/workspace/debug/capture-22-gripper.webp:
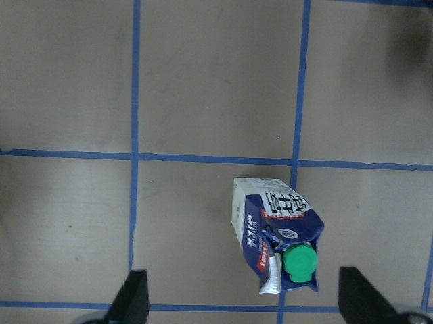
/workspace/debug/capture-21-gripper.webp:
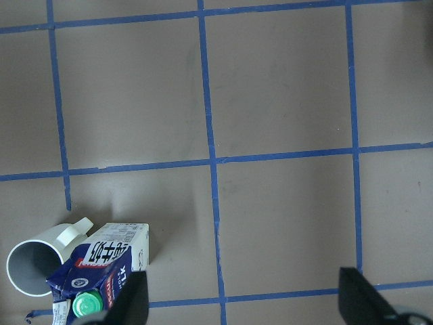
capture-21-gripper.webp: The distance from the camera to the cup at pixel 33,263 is 48.9 centimeters.
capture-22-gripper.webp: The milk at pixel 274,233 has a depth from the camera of 28.5 centimeters.
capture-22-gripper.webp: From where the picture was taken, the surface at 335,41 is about 45.2 centimeters away.
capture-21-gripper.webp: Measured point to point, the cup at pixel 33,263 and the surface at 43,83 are 28.9 centimeters apart.
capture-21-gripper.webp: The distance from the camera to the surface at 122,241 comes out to 44.0 centimeters.
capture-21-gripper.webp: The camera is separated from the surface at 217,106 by 51.8 centimeters.
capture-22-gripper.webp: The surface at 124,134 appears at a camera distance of 45.7 centimeters.
